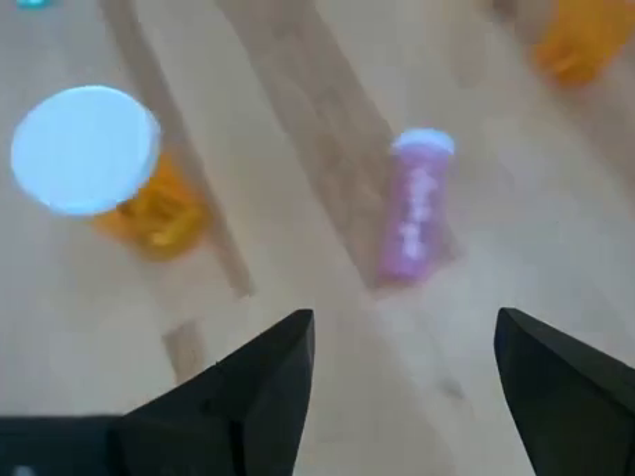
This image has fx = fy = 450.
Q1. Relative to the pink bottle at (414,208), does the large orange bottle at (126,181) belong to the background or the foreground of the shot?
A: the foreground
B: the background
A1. A

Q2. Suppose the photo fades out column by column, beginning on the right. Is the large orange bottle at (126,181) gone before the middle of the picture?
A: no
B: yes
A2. A

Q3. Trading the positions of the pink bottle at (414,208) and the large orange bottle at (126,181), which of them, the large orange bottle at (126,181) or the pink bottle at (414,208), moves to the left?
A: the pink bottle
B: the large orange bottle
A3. A

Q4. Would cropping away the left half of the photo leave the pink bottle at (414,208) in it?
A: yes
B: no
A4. A

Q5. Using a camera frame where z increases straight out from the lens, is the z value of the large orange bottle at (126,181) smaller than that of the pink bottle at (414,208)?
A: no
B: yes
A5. B

